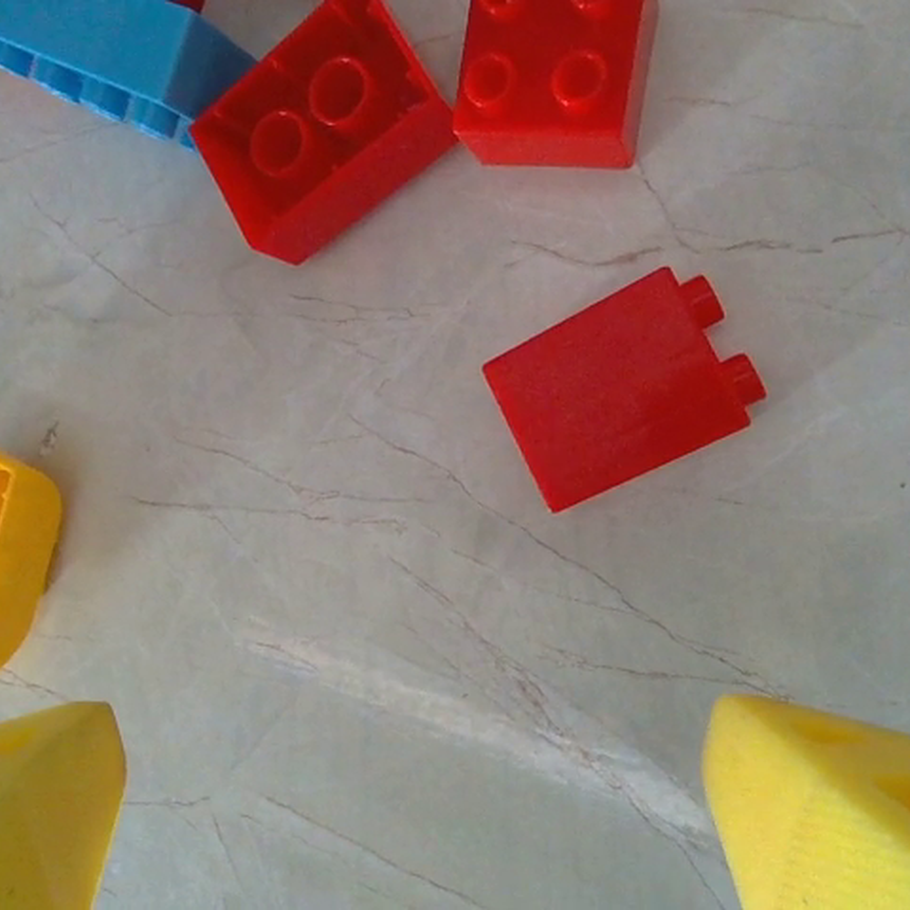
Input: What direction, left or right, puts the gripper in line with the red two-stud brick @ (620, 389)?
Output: Right
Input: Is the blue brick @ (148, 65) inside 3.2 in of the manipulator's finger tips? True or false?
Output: False
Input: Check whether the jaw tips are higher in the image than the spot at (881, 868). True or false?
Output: True
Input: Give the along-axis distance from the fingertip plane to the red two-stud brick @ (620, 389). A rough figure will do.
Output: 2 in
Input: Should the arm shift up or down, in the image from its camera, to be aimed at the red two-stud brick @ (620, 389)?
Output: Up
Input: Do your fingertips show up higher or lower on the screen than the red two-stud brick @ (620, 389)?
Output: Lower
